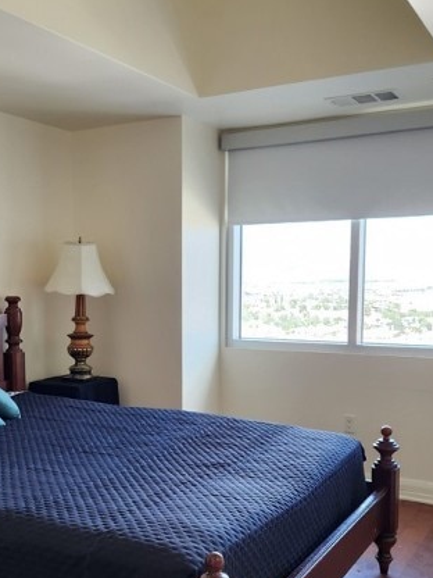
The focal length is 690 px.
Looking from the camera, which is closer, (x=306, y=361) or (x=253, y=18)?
(x=253, y=18)

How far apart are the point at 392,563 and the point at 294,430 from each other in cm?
77

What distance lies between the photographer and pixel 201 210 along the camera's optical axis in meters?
4.56

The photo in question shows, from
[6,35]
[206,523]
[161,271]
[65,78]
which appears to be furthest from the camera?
[161,271]

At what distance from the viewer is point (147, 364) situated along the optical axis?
14.6 feet

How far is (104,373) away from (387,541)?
2219 mm

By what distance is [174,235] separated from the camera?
4.35 metres

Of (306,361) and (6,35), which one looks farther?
(306,361)

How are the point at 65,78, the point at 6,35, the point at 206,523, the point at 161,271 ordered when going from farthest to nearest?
1. the point at 161,271
2. the point at 65,78
3. the point at 6,35
4. the point at 206,523

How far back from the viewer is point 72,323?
457 cm

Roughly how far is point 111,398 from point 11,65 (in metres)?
2.07

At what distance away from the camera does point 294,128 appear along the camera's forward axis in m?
4.48

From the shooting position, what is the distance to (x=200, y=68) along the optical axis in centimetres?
388

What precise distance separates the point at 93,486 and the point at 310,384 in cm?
244

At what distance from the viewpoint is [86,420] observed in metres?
3.33

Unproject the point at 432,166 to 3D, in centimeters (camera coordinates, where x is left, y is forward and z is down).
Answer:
(-122, 415, -69)

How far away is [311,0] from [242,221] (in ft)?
4.84

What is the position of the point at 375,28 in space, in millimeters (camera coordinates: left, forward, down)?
(-733, 3453, -1206)

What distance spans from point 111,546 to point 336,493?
3.80ft

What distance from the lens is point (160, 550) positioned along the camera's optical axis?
1.75m

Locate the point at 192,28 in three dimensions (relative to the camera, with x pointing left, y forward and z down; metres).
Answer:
(0.14, 3.88, -1.39)

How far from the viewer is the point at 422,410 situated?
4.17m

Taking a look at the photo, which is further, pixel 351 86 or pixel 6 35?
pixel 351 86
